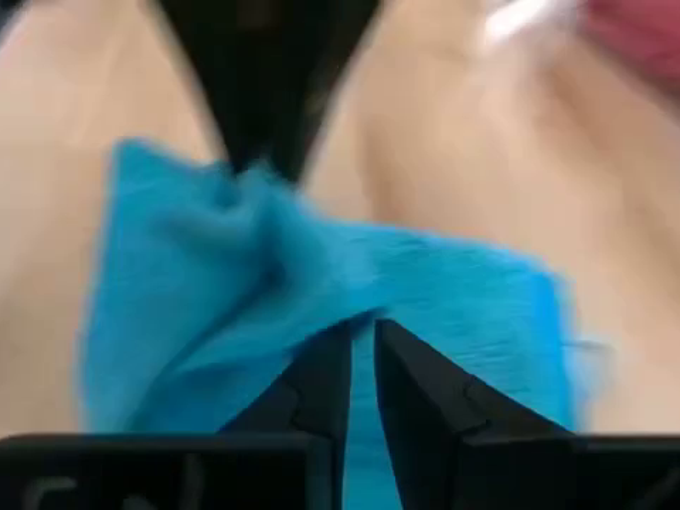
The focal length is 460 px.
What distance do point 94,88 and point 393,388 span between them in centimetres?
22.9

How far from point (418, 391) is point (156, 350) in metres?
0.075

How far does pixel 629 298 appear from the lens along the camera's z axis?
0.190 meters

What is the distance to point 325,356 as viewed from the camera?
84 mm

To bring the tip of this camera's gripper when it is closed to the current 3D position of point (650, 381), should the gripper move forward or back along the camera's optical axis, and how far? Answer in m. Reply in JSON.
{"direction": "forward", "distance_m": 0.058}

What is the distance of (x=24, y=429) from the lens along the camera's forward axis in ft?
0.430

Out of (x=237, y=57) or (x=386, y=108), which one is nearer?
(x=237, y=57)

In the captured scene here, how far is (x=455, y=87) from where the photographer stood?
27.2cm

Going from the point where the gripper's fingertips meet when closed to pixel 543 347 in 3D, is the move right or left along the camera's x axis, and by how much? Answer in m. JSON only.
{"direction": "right", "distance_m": 0.056}

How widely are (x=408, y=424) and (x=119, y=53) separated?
0.871 ft

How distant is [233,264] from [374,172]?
0.114m

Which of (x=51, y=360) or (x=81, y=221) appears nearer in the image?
(x=51, y=360)

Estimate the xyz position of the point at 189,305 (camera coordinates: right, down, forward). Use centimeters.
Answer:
(-4.0, 1.3, 12.0)

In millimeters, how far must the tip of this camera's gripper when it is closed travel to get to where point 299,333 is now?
17

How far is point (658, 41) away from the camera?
282 millimetres

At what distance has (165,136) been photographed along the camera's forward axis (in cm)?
21.7

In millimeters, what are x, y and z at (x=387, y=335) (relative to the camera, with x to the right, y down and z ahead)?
(10, 17, 97)

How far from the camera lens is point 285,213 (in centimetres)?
12.0

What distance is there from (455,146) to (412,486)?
190 mm

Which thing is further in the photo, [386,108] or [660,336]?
[386,108]

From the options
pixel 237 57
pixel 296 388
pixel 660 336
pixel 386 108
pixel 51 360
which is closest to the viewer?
pixel 296 388

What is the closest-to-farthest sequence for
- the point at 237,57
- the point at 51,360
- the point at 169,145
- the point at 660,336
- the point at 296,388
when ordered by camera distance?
the point at 296,388
the point at 237,57
the point at 51,360
the point at 660,336
the point at 169,145

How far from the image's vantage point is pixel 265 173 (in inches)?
4.84

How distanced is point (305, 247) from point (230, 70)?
4.6 centimetres

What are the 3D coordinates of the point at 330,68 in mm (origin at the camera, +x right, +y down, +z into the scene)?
(-2, -47, 115)

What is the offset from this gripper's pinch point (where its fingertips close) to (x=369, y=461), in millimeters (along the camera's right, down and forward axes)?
(1, 37, 16)

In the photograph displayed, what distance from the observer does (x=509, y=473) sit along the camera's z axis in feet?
0.159
